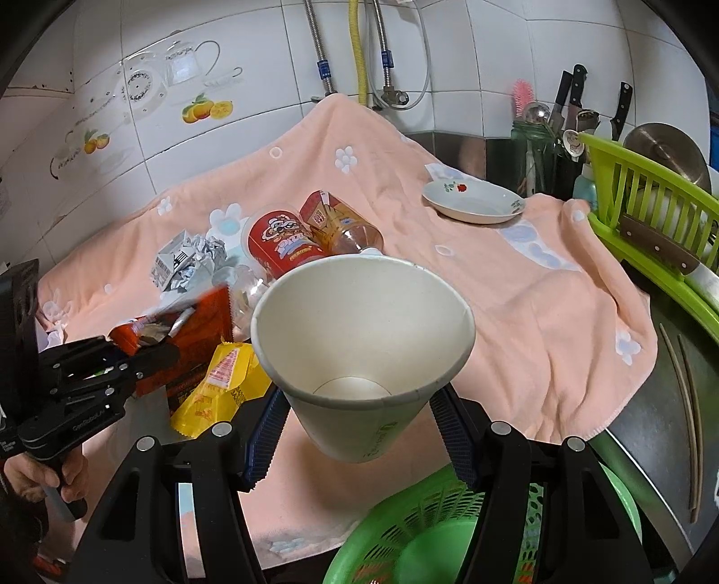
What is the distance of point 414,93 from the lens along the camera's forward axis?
488mm

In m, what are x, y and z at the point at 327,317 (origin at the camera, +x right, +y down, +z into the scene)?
(-0.013, 0.005, 0.119)

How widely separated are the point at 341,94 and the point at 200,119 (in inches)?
10.62

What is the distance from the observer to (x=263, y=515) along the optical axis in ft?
0.458

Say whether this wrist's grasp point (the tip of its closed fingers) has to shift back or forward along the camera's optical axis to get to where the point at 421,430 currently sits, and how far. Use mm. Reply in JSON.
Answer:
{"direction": "forward", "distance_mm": 46}

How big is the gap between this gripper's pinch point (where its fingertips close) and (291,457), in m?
0.096

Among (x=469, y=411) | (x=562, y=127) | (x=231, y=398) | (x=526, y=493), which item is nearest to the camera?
(x=526, y=493)

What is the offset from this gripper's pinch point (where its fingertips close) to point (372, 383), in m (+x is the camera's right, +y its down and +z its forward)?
(0.007, 0.005, 0.014)

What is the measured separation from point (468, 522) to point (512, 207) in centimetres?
51.4

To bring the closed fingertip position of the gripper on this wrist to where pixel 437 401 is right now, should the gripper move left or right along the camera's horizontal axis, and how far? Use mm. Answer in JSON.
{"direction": "right", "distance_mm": 29}

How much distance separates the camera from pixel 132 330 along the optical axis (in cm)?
14.9

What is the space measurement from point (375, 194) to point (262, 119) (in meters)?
0.276

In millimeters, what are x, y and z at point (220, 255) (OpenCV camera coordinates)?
(-195, -71, 353)

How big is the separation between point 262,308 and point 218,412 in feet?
0.417

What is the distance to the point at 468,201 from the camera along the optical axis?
0.452 meters

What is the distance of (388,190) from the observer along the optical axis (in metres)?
0.437

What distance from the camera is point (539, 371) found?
17.8 cm

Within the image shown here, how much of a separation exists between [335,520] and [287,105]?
0.617m

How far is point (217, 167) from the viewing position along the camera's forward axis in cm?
43.3

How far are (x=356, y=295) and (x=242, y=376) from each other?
0.117 metres

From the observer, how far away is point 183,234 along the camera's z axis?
34.4cm

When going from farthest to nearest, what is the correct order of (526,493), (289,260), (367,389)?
(289,260) → (367,389) → (526,493)

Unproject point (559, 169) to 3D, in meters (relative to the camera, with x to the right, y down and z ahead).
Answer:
(0.399, -0.271, 0.391)

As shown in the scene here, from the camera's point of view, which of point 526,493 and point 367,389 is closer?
point 526,493

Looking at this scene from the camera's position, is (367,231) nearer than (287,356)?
No

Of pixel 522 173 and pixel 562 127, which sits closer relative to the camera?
pixel 562 127

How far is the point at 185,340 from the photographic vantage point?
18.0 cm
